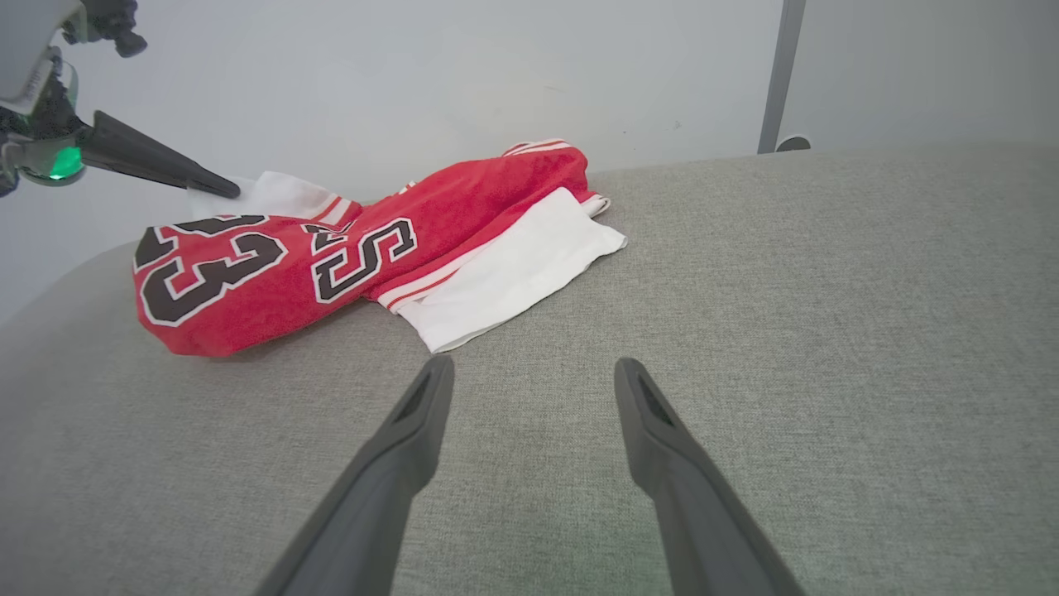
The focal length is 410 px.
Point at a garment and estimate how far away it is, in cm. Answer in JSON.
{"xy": [244, 274], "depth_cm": 23.3}
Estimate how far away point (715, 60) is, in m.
0.464
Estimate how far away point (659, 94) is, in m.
0.498
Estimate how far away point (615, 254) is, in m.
0.261
